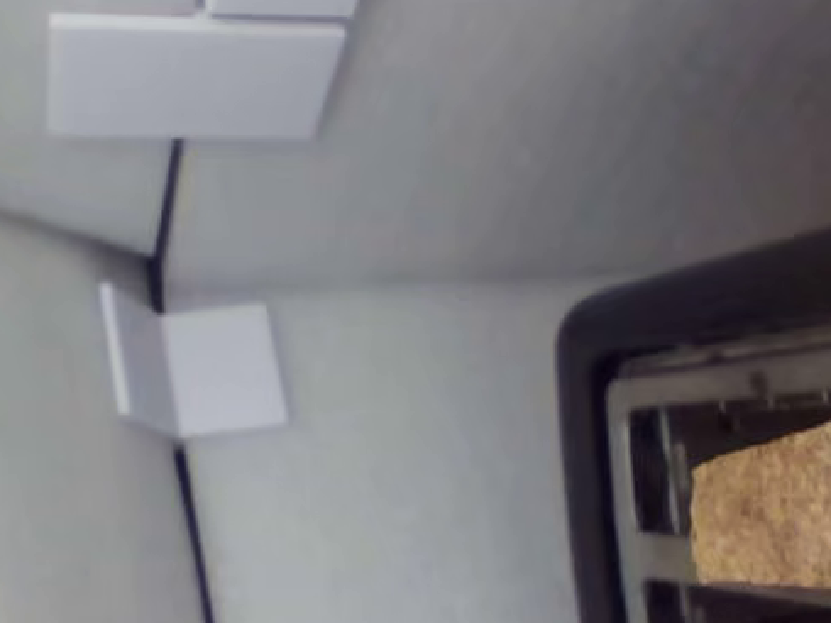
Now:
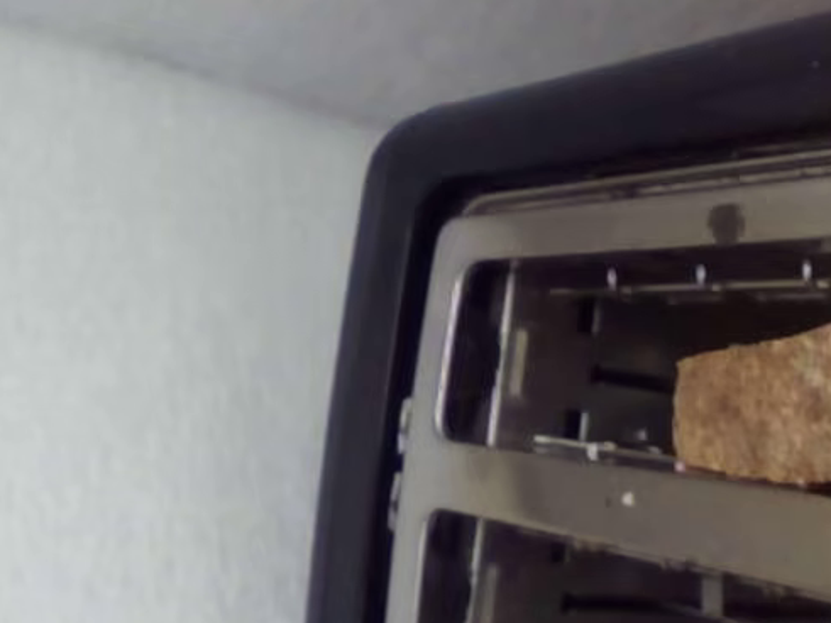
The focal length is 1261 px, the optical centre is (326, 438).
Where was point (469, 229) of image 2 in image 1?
[626, 386]
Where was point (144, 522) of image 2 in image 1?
[464, 611]
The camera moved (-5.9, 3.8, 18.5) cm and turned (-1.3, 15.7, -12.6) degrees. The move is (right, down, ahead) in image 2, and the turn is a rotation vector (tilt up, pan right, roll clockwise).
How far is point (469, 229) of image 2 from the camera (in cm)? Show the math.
In image 1: (626, 386)
Lens distortion: small
Corrected for the turn = (626, 386) rotated by (1.3, -15.7, 12.6) degrees = (285, 387)
Shift in x = 285 - 469 = -184 px
Pixels from centre = 285 - 326 = -41 px
Depth = (focal length * move right - pixels from centre * move ahead) / shift = (1261 * (-5.9) - (-41) * 18.5) / (-184) = (-7439.9 - (-758.5)) / (-184) = -6681.4 / (-184) = 36.3 cm
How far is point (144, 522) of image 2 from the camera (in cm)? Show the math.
In image 1: (464, 611)
Lens distortion: small
Corrected for the turn = (464, 611) rotated by (1.3, -15.7, 12.6) degrees = (80, 572)
Shift in x = 80 - 144 = -64 px
Pixels from centre = 80 - 326 = -246 px
Depth = (focal length * move right - pixels from centre * move ahead) / shift = (1261 * (-5.9) - (-246) * 18.5) / (-64) = (-7439.9 - (-4551)) / (-64) = -2888.9 / (-64) = 45.1 cm
